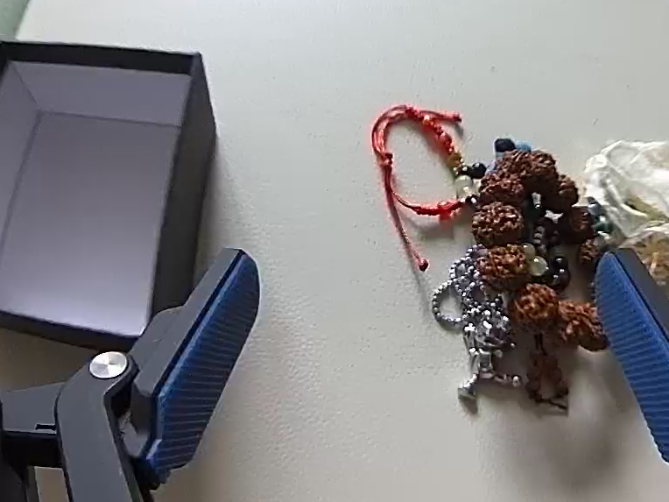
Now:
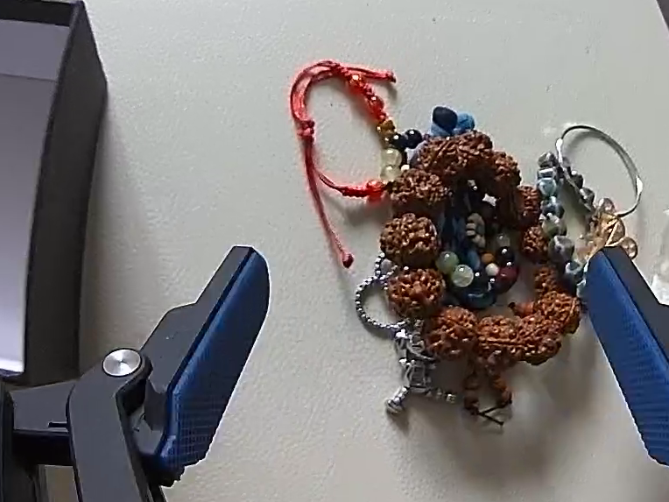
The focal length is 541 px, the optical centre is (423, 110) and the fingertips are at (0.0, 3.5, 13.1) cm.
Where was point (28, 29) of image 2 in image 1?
[152, 77]
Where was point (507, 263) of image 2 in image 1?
[561, 270]
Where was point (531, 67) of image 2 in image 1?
[581, 105]
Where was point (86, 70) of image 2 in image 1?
[202, 114]
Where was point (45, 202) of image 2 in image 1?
[170, 221]
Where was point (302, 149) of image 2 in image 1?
[383, 177]
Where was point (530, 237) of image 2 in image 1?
[587, 248]
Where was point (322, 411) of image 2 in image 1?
[399, 398]
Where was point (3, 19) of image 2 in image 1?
[129, 69]
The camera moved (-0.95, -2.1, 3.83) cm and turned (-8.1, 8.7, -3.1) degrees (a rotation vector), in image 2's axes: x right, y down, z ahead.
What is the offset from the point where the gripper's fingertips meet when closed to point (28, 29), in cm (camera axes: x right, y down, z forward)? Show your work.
In image 1: (152, 77)
Lens distortion: too large to triangulate
Depth by eye ≈ 14.4 cm
Right of the camera ≈ -13.2 cm
Down from the camera ≈ -2.7 cm
Offset = (right, down, depth) - fingertips = (-13.2, -2.7, 14.4) - (0.0, 3.5, 13.1) = (-13.2, -6.2, 1.3) cm
Between the fingers? no
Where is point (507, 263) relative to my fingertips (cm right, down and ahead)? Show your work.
In image 1: (561, 270)
Lens distortion: small
Corrected for the turn = (561, 270) rotated by (8.1, -8.7, 3.1) degrees = (467, 191)
Disparity in y = 191 - 263 = -72 px
Pixels from centre = 191 - 110 = 81 px
Depth = (focal length * move down - pixels from centre * move ahead) / disparity = (541 * (-2.1) - 81 * 3.83) / (-72) = (-1136.1 - 310.23) / (-72) = -1446.33 / (-72) = 20.1 cm
Right of the camera ≈ 3.2 cm
Down from the camera ≈ 5.9 cm
Offset = (right, down, depth) - fingertips = (3.2, 5.9, 20.1) - (0.0, 3.5, 13.1) = (3.2, 2.4, 7.0) cm
Between the fingers? no
